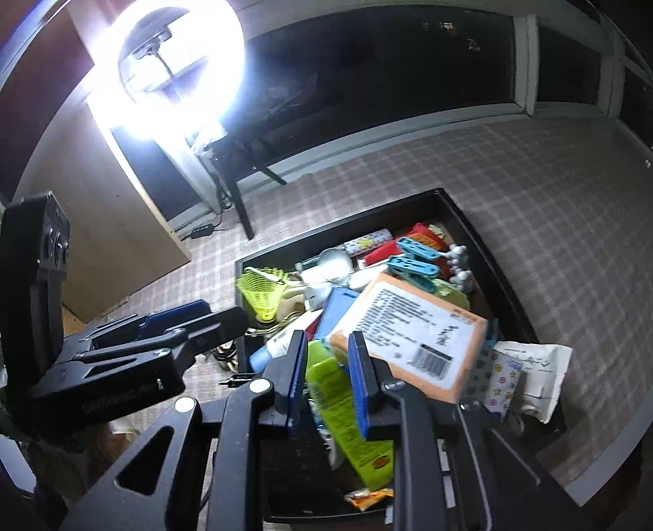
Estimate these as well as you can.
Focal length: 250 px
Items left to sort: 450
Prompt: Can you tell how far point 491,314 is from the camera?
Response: 25.6 cm

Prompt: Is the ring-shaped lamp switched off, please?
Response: No, it's lit.

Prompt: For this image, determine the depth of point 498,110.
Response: 46.0 cm

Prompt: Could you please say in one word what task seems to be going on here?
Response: Sorting

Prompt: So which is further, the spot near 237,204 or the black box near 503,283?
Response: the spot near 237,204

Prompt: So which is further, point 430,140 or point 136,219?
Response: point 430,140

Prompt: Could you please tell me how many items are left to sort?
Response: 450 items

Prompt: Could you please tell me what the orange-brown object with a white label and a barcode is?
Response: It looks like a small cardboard box with a printed label.

